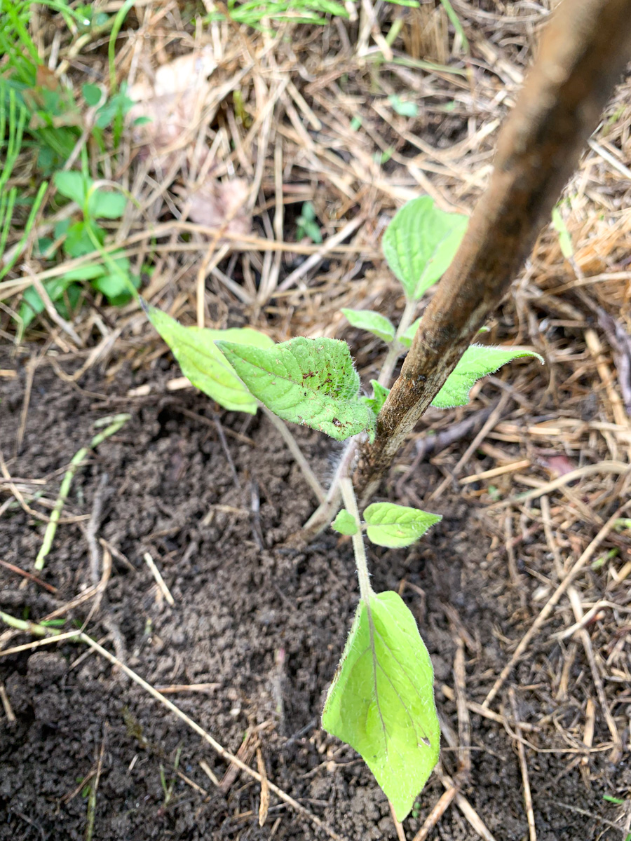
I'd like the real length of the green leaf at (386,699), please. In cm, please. It comes to about 6.7 centimetres.
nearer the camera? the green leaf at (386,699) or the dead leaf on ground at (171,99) Going with the green leaf.
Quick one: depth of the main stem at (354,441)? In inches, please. Depth: 9.2 inches.
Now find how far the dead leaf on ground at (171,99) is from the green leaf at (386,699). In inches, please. Estimated: 12.7 inches.
